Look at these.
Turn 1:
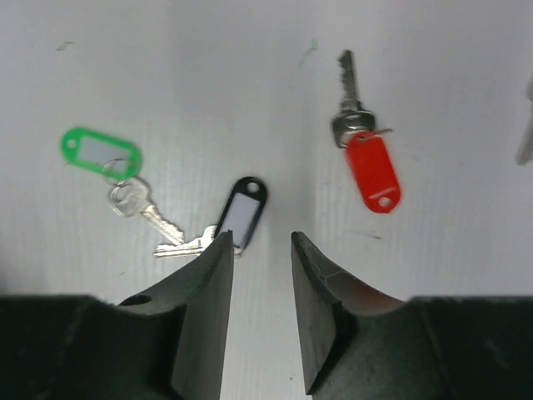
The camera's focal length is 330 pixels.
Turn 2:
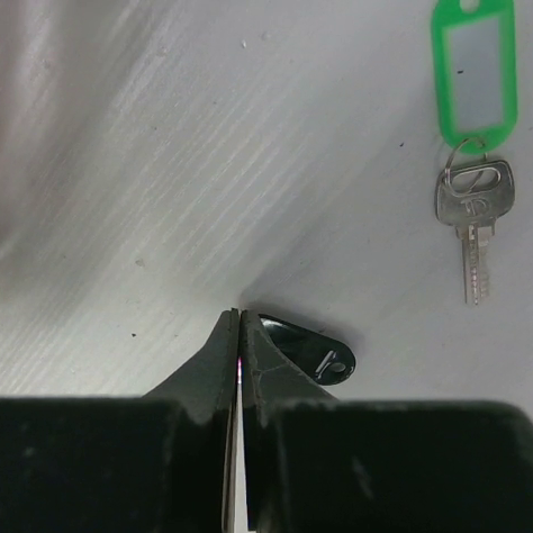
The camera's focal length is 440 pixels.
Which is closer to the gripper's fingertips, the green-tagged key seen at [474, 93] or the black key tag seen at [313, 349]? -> the black key tag
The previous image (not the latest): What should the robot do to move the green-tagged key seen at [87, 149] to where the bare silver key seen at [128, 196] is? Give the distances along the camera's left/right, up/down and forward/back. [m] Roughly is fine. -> 0.02 m right, 0.03 m down and 0.00 m forward
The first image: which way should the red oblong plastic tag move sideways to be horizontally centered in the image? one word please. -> left
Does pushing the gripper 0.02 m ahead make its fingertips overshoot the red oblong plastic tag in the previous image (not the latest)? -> no
